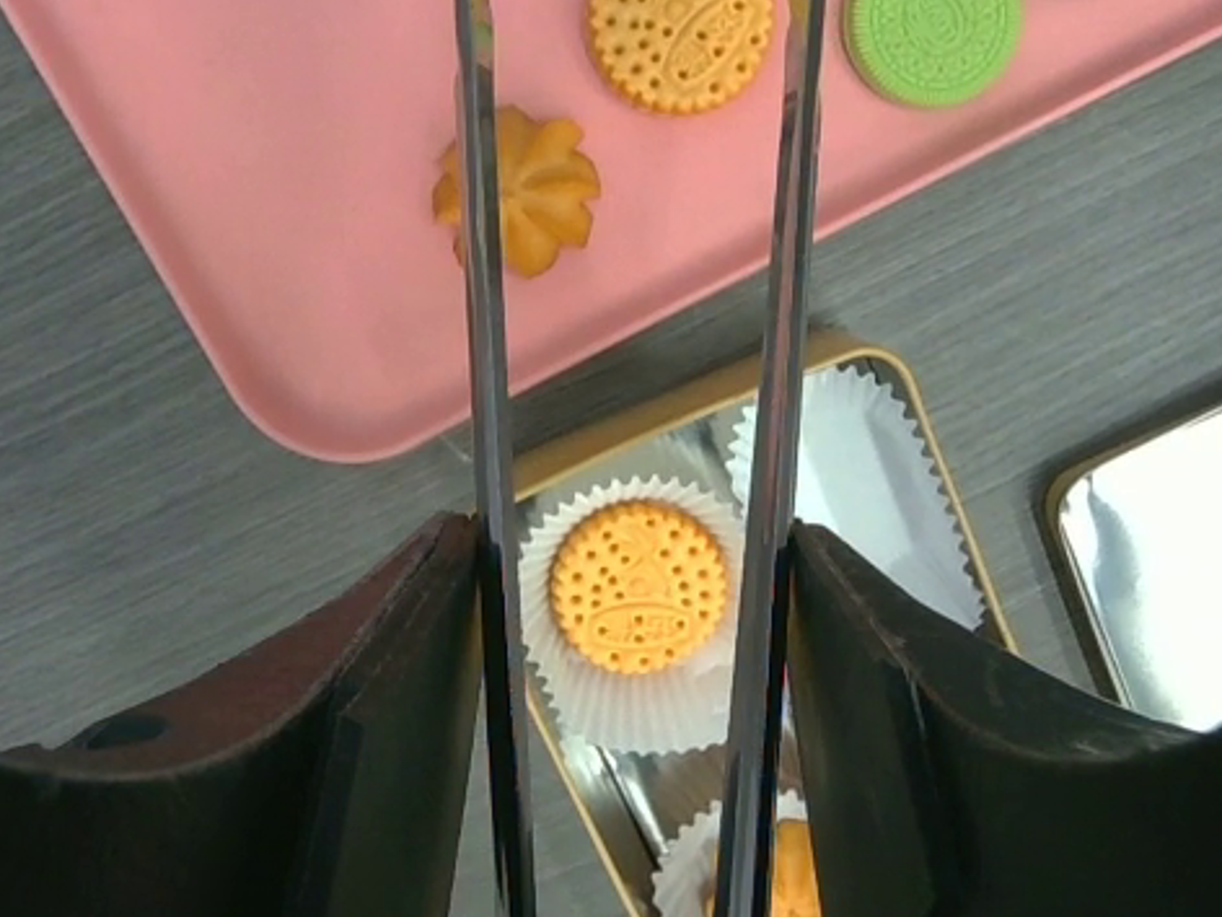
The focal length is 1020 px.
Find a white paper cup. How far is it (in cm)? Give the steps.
Pixel: (656, 713)
Endpoints: (616, 751), (637, 477)
Apparent size = sqrt((637 - 616)**2 + (751 - 477)**2) = 275 px
Physical size ~ 7.3 cm
Depth = focal length * physical size / apparent size = 1020 * 7.3 / 275 = 27.1 cm
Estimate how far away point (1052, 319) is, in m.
0.284
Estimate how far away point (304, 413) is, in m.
0.275
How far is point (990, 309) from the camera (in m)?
0.282
